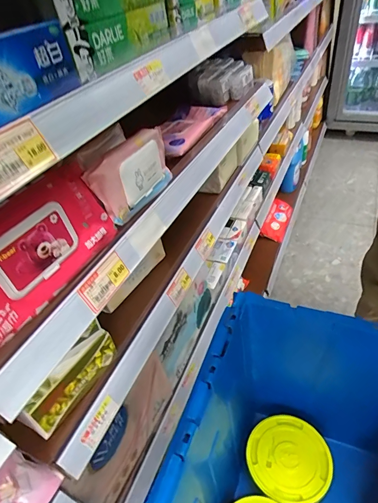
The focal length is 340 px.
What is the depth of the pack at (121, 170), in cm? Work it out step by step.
Edge pixels: (91, 190), (161, 132)
True span ≈ 12.2 cm
Span in pixels = √((161 - 91)² + (190 - 132)²) = 91 px
Depth = focal length × true span / span in pixels = 340 × 12.2 / 91 = 45.6 cm
